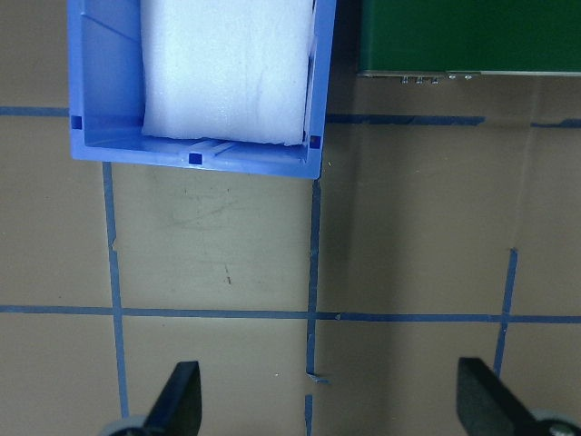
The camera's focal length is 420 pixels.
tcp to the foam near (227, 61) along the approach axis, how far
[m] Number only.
0.282
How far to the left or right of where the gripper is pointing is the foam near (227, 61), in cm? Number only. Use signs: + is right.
-8.0
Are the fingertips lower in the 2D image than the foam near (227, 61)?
yes
